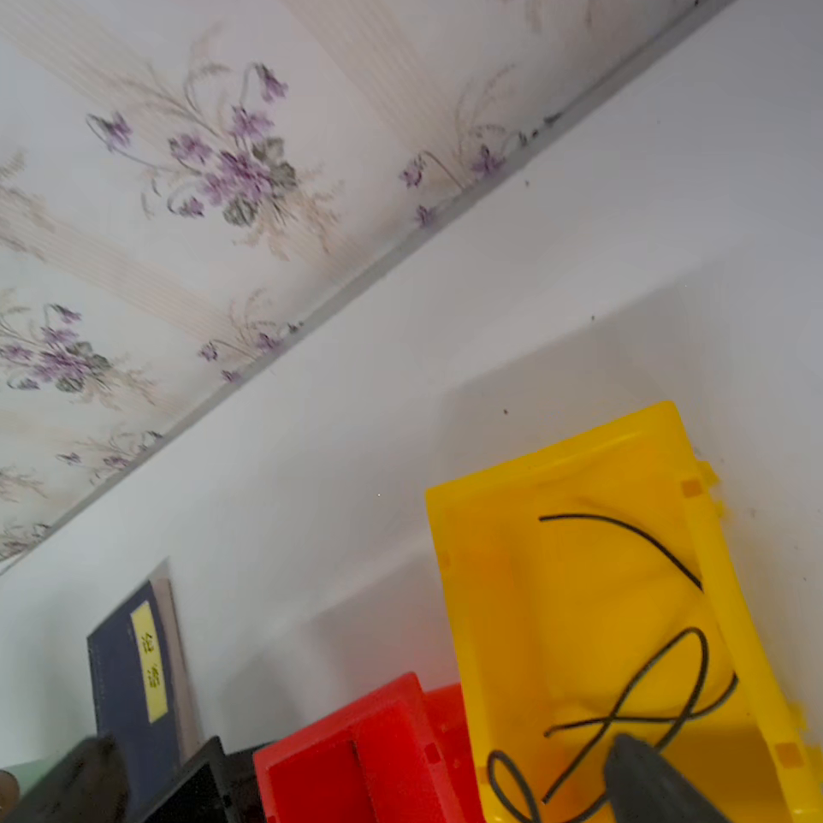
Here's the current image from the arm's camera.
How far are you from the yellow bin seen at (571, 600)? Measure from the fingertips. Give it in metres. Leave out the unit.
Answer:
0.252
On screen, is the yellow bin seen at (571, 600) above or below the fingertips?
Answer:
above
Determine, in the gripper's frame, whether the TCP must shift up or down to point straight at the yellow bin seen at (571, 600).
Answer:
down
